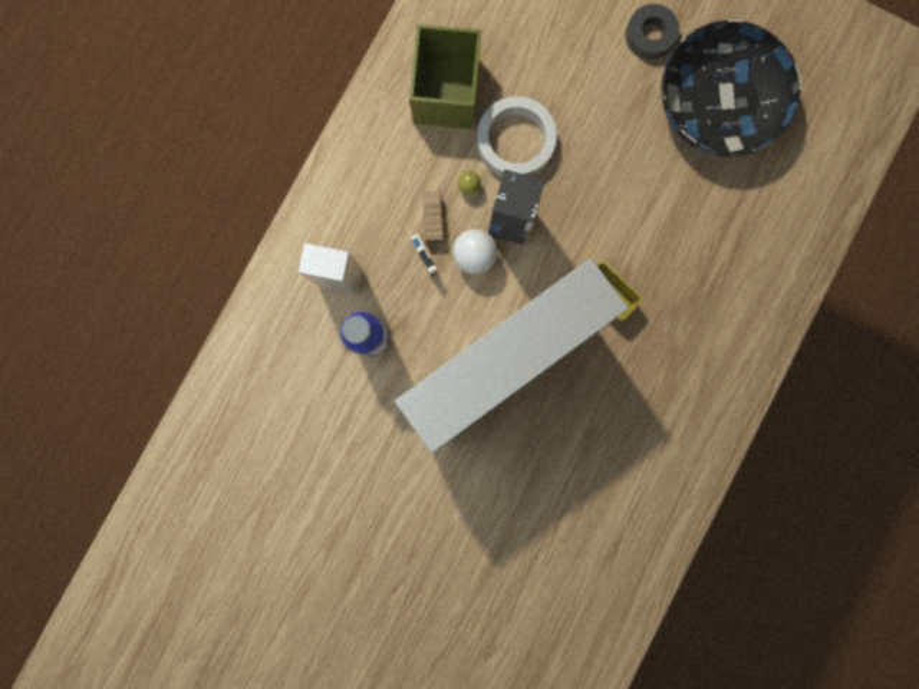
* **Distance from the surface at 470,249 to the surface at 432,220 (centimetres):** 7.4
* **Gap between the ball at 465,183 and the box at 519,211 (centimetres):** 2.7
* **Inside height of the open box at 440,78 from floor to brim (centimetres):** 7.0
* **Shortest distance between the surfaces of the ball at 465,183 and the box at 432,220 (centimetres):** 2.5
